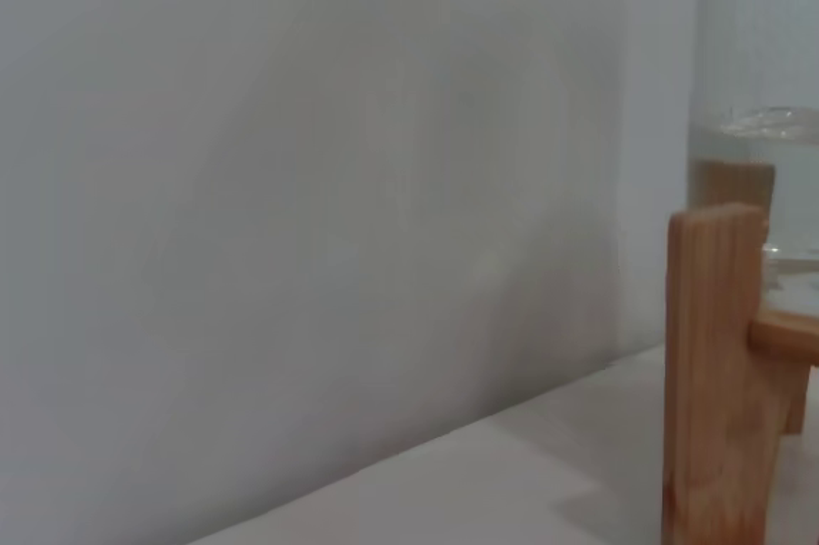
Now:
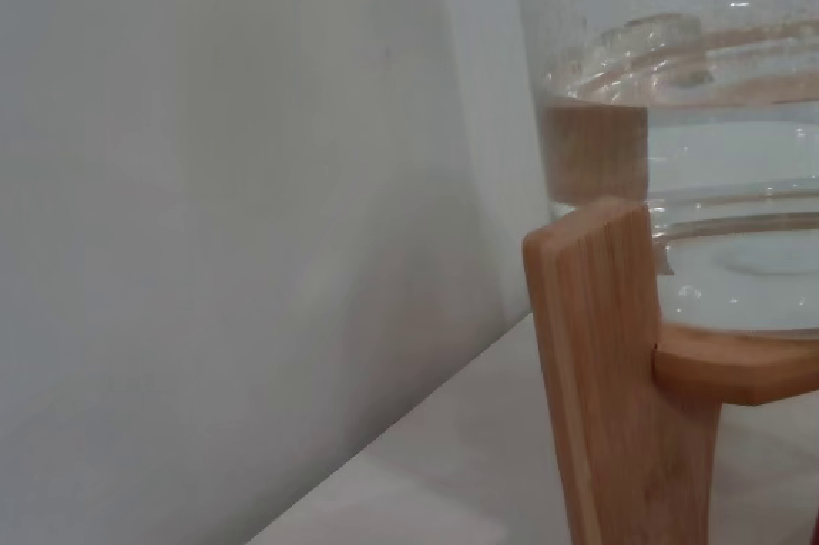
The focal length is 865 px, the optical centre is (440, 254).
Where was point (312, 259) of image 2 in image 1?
[481, 254]
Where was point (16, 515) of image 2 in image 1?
[249, 376]
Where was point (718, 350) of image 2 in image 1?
[800, 326]
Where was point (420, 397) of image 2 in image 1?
[536, 396]
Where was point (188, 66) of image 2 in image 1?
[431, 86]
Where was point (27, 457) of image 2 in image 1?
[267, 335]
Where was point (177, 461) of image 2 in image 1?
[356, 377]
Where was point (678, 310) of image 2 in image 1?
[774, 301]
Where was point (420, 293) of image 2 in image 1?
[554, 309]
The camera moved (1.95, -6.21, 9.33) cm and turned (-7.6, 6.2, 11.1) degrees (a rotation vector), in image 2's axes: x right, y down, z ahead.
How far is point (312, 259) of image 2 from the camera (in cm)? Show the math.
Same point in image 1: (481, 254)
Lens distortion: small
With the camera's turn undone = (481, 254) rotated by (7.6, -6.2, -11.1) degrees = (376, 140)
Disparity in y = 140 − 259 = -119 px
Pixels from centre = 140 − 254 = -114 px
Depth = (focal length × move down − pixels from centre × move ahead) / disparity = (865 × (-6.21) − (-114) × 9.33) / (-119) = (-5371.65 − (-1063.62)) / (-119) = -4308.03 / (-119) = 36.2 cm
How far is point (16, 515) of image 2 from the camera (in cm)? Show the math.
Same point in image 1: (249, 376)
Lens distortion: small
With the camera's turn undone = (249, 376) rotated by (7.6, -6.2, -11.1) degrees = (168, 307)
Disparity in y = 307 − 515 = -208 px
Pixels from centre = 307 − 254 = 53 px
Depth = (focal length × move down − pixels from centre × move ahead) / disparity = (865 × (-6.21) − 53 × 9.33) / (-208) = (-5371.65 − 494.49) / (-208) = -5866.14 / (-208) = 28.2 cm
